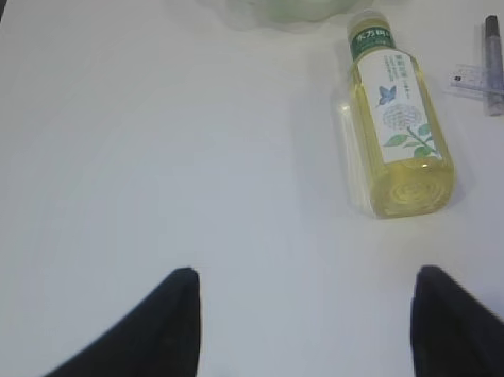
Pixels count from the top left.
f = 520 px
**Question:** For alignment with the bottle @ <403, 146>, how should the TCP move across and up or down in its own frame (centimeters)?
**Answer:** 7.3 centimeters right and 4.9 centimeters down.

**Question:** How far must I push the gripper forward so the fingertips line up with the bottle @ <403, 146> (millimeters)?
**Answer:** 255 millimeters.

